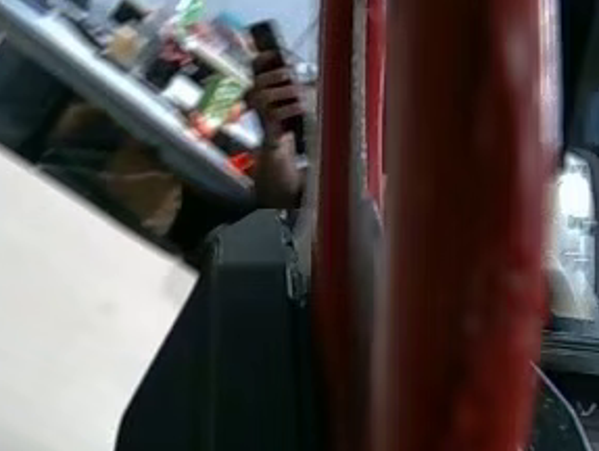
(1) How far is the opener at (430, 195) from me, looking through this camera in inches?
Solution: 2.3 in.
(2) How far is the spot at (268, 218) from me, looking through this camera in inches?
Solution: 3.4 in.
(3) How far is the spot at (481, 84) from me, looking through this camera in inches?
Solution: 2.2 in.
(4) How far is the spot at (247, 347) from me, looking through this camera in inches?
Solution: 2.7 in.
(5) How far is the spot at (489, 410) from me, looking through this camera in inches?
Solution: 2.4 in.
(6) How far is the spot at (264, 381) from me, looking through this camera in inches?
Solution: 2.6 in.
